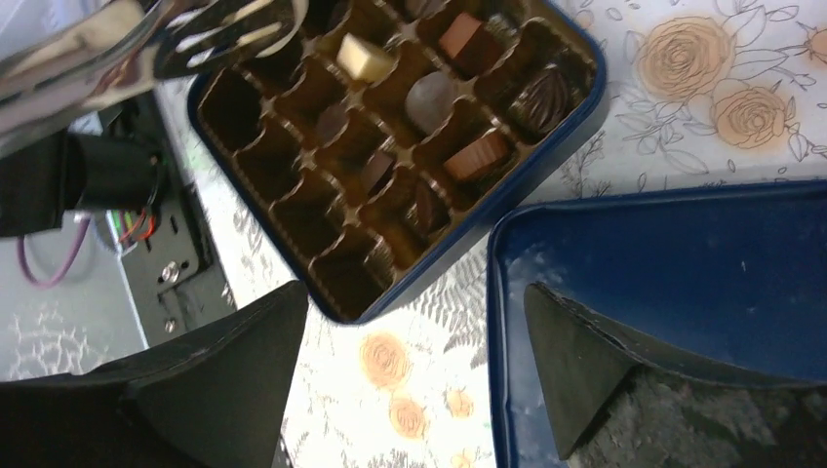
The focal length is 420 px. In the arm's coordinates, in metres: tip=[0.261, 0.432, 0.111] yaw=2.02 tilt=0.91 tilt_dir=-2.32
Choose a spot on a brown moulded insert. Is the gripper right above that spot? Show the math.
Brown moulded insert: pixel (351, 270)
Spot straight below the gripper: (491, 264)
Error right in the image ≈ -0.082 m
Error up in the image ≈ -0.006 m
Image right, in the arm's axes = (cos(yaw), sin(yaw)) = (cos(2.02), sin(2.02)) = (-0.434, 0.901)
Image up, in the arm's axes = (-sin(yaw), cos(yaw)) = (-0.901, -0.434)
Move = error right * image right + error up * image up = -0.082 * (-0.434, 0.901) + (-0.006) * (-0.901, -0.434) = (0.041, -0.071) m
Target = tip + move = (0.261, 0.432) + (0.041, -0.071) = (0.302, 0.361) m
Length of the move = sqrt(0.041^2 + (-0.071)^2) = 0.082 m
Lined up (within 0.02 m)? 0.082 >= 0.02, so no
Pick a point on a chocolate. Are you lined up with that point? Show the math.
Chocolate: pixel (469, 44)
Spot straight below the gripper: (491, 264)
Error right in the image ≈ -0.001 m
Error up in the image ≈ 0.110 m
Image right, in the arm's axes = (cos(yaw), sin(yaw)) = (cos(2.02), sin(2.02)) = (-0.434, 0.901)
Image up, in the arm's axes = (-sin(yaw), cos(yaw)) = (-0.901, -0.434)
Move = error right * image right + error up * image up = -0.001 * (-0.434, 0.901) + 0.110 * (-0.901, -0.434) = (-0.099, -0.049) m
Target = tip + move = (0.261, 0.432) + (-0.099, -0.049) = (0.162, 0.383) m
Length of the move = sqrt((-0.099)^2 + (-0.049)^2) = 0.110 m
Lined up (within 0.02 m)? 0.110 >= 0.02, so no
